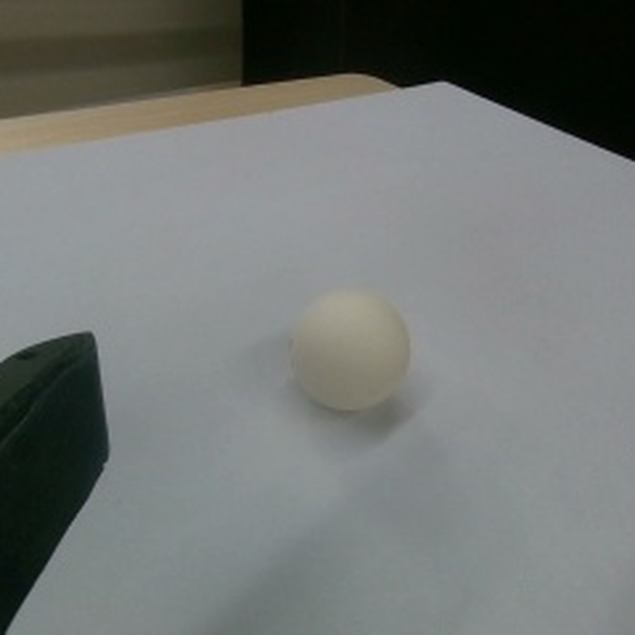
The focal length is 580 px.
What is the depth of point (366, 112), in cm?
43.1
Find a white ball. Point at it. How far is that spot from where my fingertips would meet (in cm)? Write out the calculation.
Where the fingertips would meet: at (364, 356), depth ≈ 11.4 cm
White ball: at (350, 353), depth ≈ 17.6 cm
Forward = object depth - fingertip depth = 17.6 - 11.4 = 6.2 cm
Right of the fingertips ≈ 0.1 cm
Down from the fingertips ≈ 0.3 cm
Distance = √(forward² + right² + down²) = √(6.2² + 0.1² + 0.3²) = 6.2 cm
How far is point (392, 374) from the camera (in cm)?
18.1
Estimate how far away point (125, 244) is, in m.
0.258
